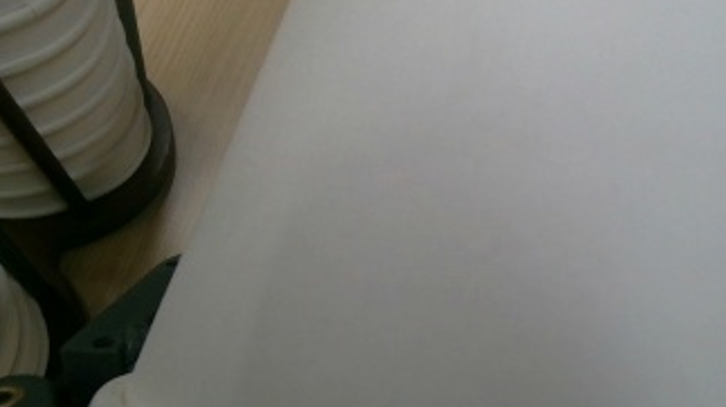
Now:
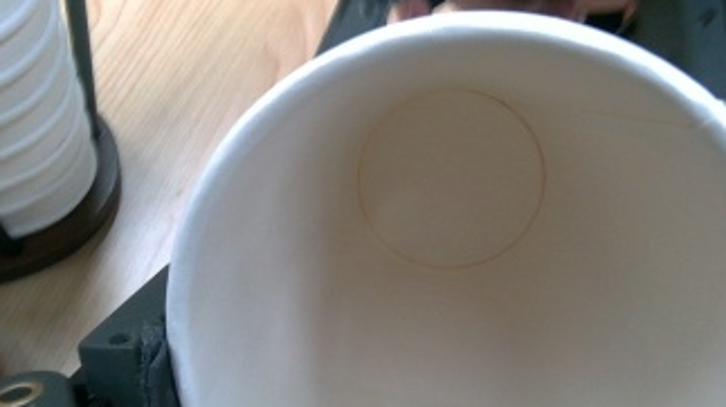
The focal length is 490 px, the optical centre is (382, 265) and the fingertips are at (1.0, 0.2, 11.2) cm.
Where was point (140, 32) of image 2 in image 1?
out of view
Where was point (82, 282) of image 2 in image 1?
[150, 239]
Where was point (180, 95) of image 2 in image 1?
[219, 57]
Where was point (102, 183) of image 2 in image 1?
[157, 146]
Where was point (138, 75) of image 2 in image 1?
[178, 40]
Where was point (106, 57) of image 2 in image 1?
[147, 26]
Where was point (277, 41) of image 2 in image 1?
out of view
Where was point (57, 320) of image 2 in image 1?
[133, 275]
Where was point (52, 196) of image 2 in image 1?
[116, 159]
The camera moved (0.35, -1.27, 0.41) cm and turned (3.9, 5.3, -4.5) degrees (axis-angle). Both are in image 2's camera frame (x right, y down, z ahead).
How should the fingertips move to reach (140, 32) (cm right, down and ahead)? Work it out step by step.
Same point in image 1: out of view, so can't triangulate
Estimated depth ≈ 27.1 cm
Right of the camera ≈ -13.5 cm
Down from the camera ≈ -13.0 cm
From the fingertips = (right, down, depth) − fingertips = (-13.5, -13.0, 27.1) − (1.0, 0.2, 11.2) = (-14.5, -13.2, 15.9) cm
Is that point where the fingertips would close? no
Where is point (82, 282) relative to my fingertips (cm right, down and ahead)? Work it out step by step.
Same point in image 1: (150, 239)
Lens distortion: small
With the camera's turn undone = (150, 239) rotated by (-3.9, -5.3, 4.5) degrees = (94, 251)
Shift in y = 251 − 282 = -31 px
Pixels from centre = 251 − 265 = -14 px
Depth = (focal length × move down − pixels from centre × move ahead) ÷ shift = (490 × (-1.27) − (-14) × 0.41) ÷ (-31) = (-622.3 − (-5.74)) ÷ (-31) = -616.56 ÷ (-31) = 19.9 cm
Right of the camera = (x − centre x) × depth ÷ focal length = (82 − 382) × 19.9 ÷ 490 = -12.2 cm
Down from the camera = (y − centre y) × depth ÷ focal length = (282 − 265) × 19.9 ÷ 490 = 0.7 cm
From the fingertips = (right, down, depth) − fingertips = (-12.2, 0.7, 19.9) − (1.0, 0.2, 11.2) = (-13.2, 0.5, 8.7) cm
Is that point where the fingertips would close? no
